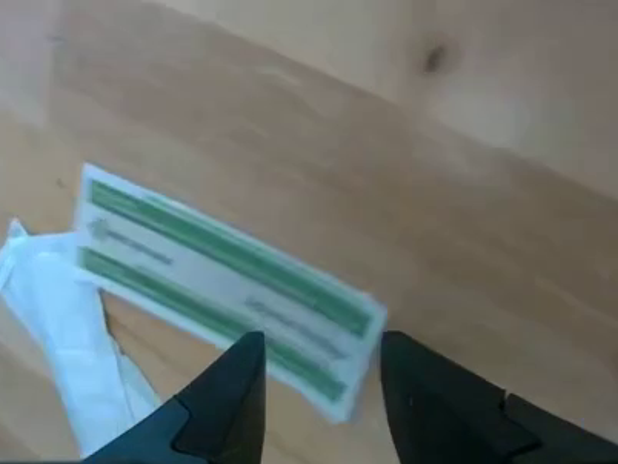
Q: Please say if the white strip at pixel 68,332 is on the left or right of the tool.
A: left
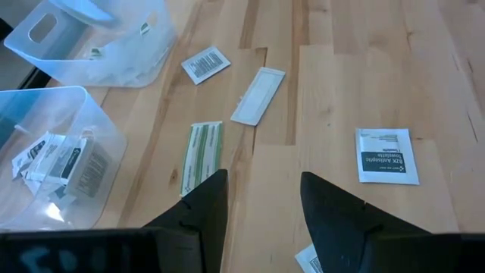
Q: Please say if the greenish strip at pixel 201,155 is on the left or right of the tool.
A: left
